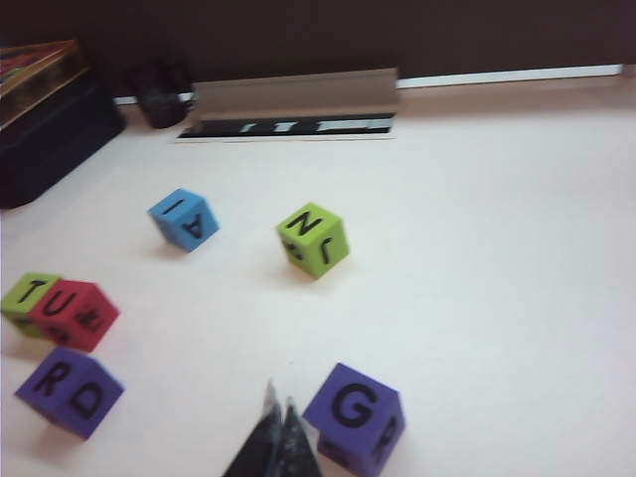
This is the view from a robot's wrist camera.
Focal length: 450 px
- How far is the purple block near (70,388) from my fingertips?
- 34.8 cm
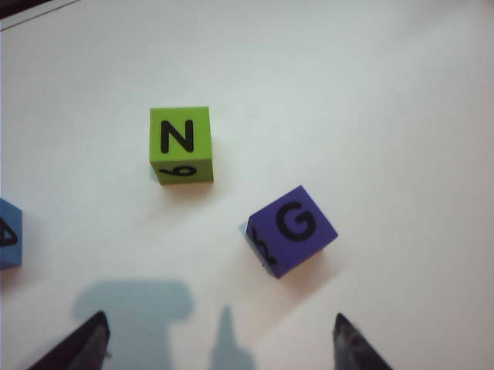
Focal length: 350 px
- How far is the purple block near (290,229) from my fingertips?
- 17.5 cm
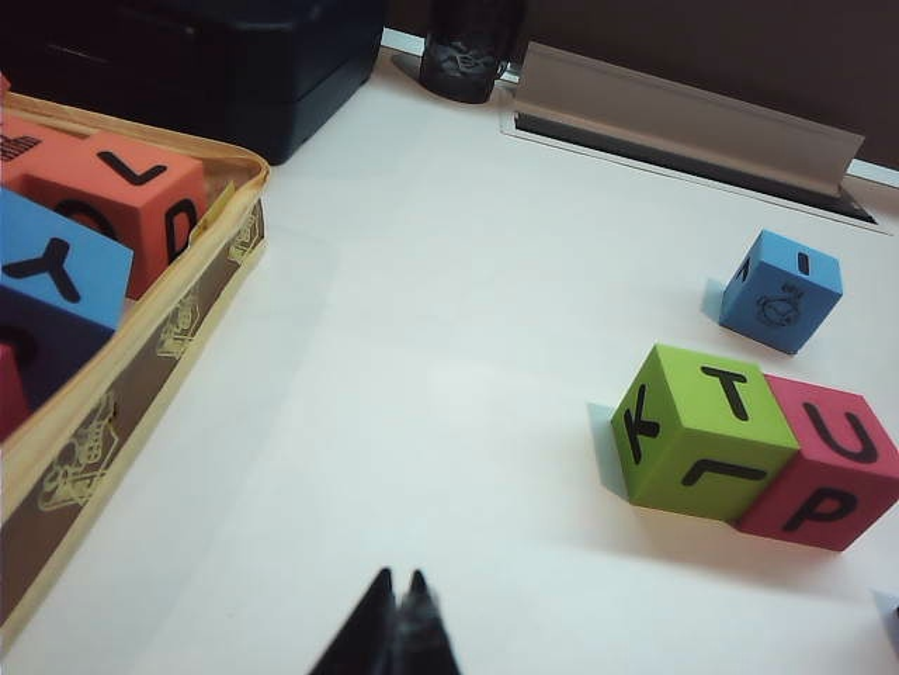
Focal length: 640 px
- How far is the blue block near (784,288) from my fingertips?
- 35.6 cm
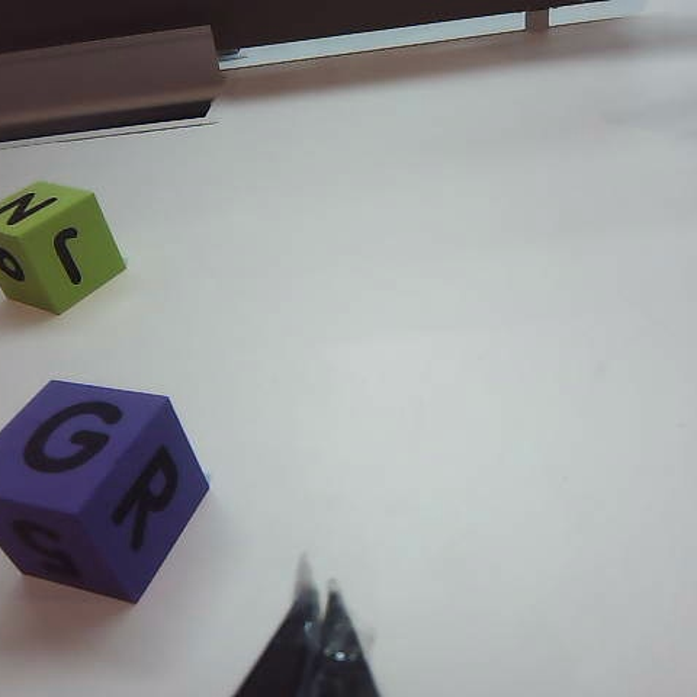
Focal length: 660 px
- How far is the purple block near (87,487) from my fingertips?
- 13.4 cm
